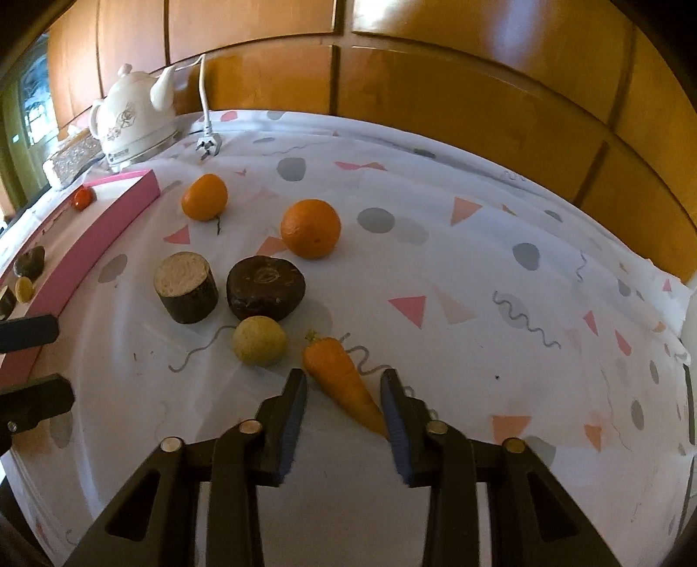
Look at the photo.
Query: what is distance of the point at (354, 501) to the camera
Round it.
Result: Depth: 9 centimetres.
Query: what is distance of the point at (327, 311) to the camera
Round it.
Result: Depth: 15 centimetres.
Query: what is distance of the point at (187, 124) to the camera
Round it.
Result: Depth: 35 centimetres.
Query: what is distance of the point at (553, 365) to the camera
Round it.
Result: Depth: 14 centimetres.
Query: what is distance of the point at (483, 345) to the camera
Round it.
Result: Depth: 15 centimetres.
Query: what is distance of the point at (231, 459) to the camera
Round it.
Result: Depth: 6 centimetres.
